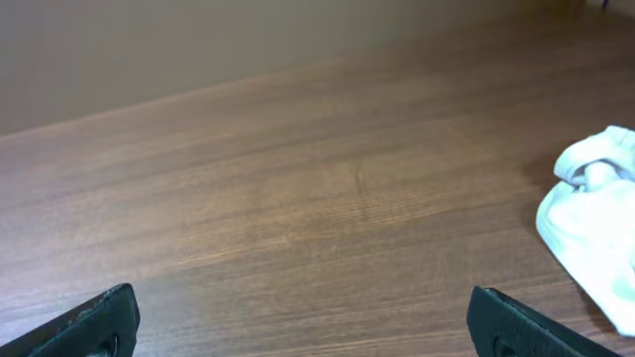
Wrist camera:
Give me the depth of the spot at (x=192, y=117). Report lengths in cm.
52.0 cm.
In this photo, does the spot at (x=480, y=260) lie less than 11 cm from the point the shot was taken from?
No.
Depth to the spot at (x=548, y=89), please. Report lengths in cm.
41.7 cm.
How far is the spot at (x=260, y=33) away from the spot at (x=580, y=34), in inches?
18.9 in.
